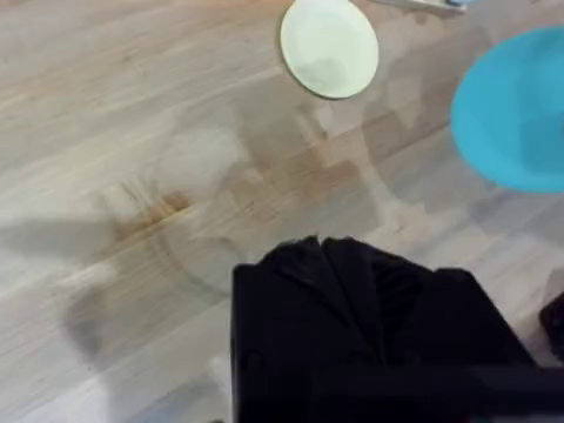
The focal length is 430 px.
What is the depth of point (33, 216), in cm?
35.6
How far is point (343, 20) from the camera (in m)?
0.461
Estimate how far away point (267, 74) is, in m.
0.432
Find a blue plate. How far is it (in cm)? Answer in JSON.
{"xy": [532, 82], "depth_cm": 29.5}
